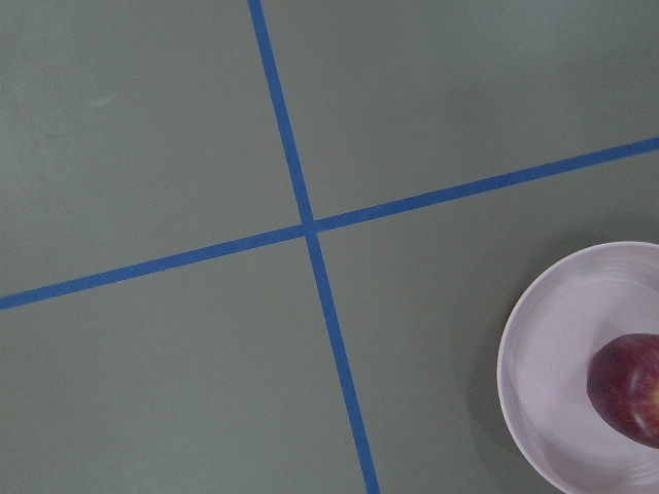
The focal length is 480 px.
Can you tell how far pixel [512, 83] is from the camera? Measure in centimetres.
Maybe 39.3 cm.

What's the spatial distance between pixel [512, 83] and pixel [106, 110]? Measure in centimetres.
Around 33.5 cm.

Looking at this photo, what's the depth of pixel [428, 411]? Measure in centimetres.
38.3 cm.

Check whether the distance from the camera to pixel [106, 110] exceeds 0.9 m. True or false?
false

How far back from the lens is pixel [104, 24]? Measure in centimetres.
It's roughly 39.9 cm from the lens.

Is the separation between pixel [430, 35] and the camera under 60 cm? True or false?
true

